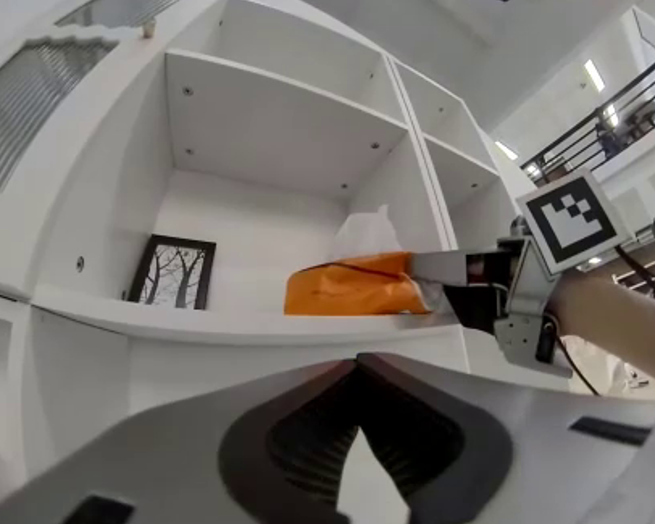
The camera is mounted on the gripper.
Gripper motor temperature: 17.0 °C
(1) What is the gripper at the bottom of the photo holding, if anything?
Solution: Nothing
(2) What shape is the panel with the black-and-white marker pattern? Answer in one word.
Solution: Square
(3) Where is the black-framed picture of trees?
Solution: It is standing on the white shelf, to the left of the orange pack.
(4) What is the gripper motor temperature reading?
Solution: The gripper motor temperature reads 17.0 °C.
(5) How far does the point at <363, 136> lie from the point of view of this shot in inches? Tell me briefly.
Solution: 14.6 inches, roughly.
